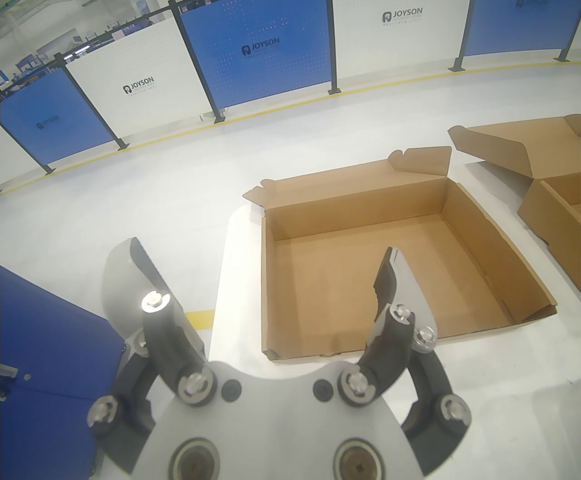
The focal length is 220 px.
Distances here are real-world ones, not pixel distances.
Operator: Straight-line distance, pixel (x=85, y=281) to pixel (x=483, y=38)?
Robot: 15.5 ft
Operator: So how far away from us is pixel (x=483, y=38) in this picture?
Robot: 7.2 ft
Operator: What distance is pixel (x=126, y=70) from the camera at?
Robot: 8.1 ft
Operator: What's the camera depth reading for pixel (x=242, y=59)?
Robot: 8.0 ft
